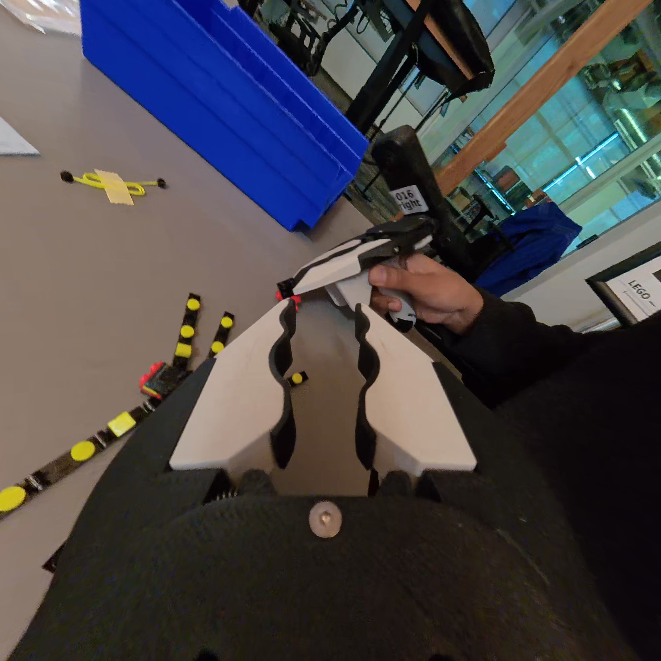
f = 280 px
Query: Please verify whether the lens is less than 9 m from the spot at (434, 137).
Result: Yes.
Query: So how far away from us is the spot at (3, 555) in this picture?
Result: ~0.103 m.
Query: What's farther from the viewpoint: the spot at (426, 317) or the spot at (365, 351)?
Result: The spot at (426, 317).
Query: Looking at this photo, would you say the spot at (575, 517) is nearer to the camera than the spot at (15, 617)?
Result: No.
